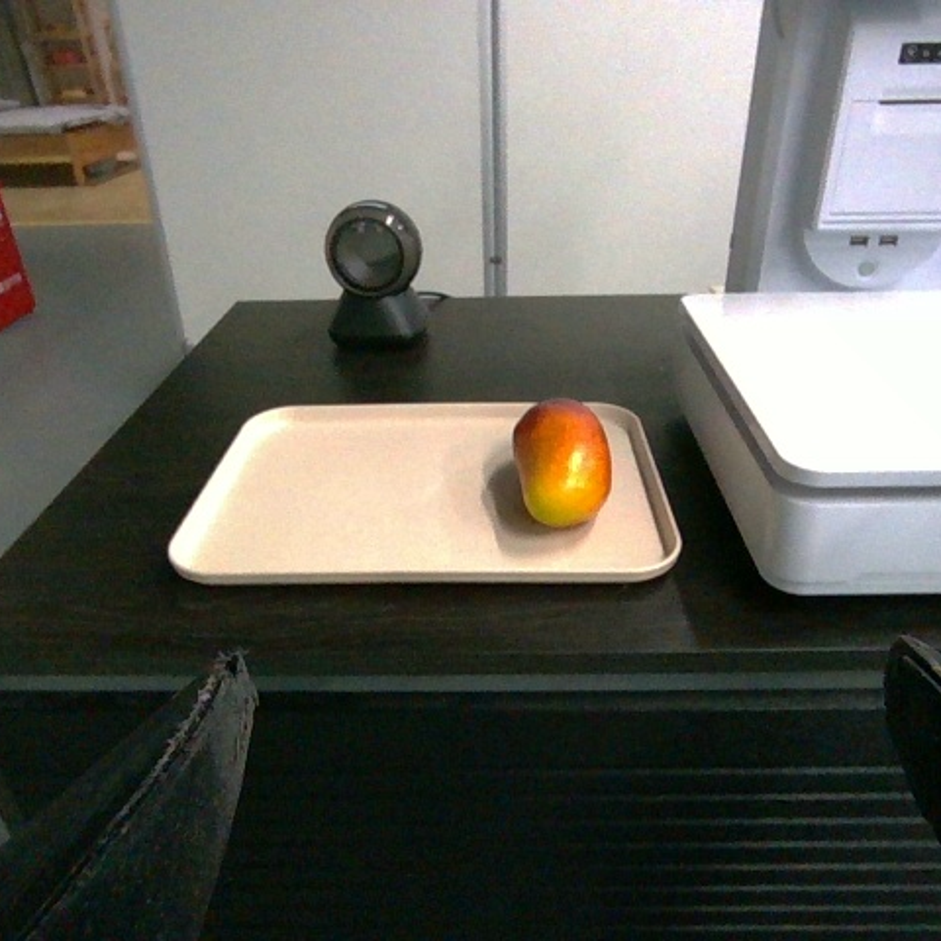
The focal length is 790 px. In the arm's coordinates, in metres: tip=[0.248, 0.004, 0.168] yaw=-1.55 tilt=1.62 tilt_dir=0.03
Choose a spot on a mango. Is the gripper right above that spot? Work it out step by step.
Mango: pixel (563, 461)
Spot straight below the gripper: below the image
Gap right in the image ≈ 0.032 m
Gap up in the image ≈ 0.345 m
Image right, in the arm's axes = (cos(yaw), sin(yaw)) = (cos(-1.55), sin(-1.55)) = (0.021, -1.000)
Image up, in the arm's axes = (-sin(yaw), cos(yaw)) = (1.000, 0.021)
Move = gap right × image right + gap up × image up = 0.032 × (0.021, -1.000) + 0.345 × (1.000, 0.021) = (0.346, -0.025) m
New position = tip + move = (0.248, 0.004) + (0.346, -0.025) = (0.594, -0.021) m
Distance to move = √(0.346² + (-0.025)²) = 0.347 m
Lined up (within 0.02 m)? 0.347 ≥ 0.02, so no
